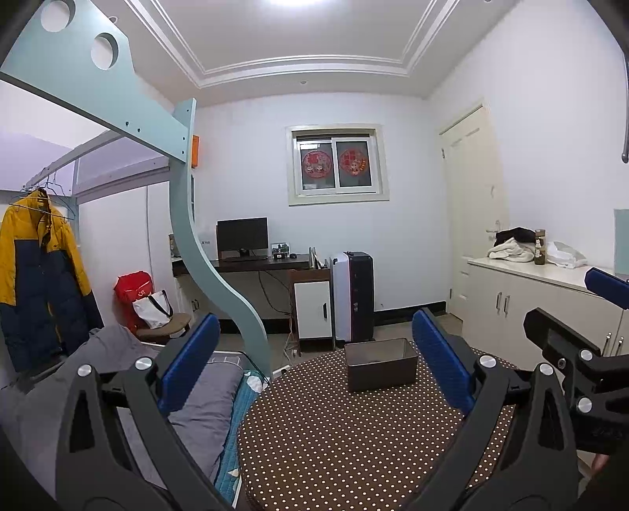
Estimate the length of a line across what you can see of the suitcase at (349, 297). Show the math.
True span: about 34.0 cm
Edges: (332, 297), (374, 297)
Apparent span = 374 - 332 = 42 px
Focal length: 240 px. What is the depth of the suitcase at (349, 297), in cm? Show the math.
Distance from the camera = focal length * true span / apparent span = 240 * 34.0 / 42 = 194.3 cm
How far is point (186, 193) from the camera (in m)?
0.882
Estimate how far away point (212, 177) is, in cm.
235.0
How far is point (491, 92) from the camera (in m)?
1.271
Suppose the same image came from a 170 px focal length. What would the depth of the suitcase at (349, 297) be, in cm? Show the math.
Distance from the camera = focal length * true span / apparent span = 170 * 34.0 / 42 = 137.6 cm
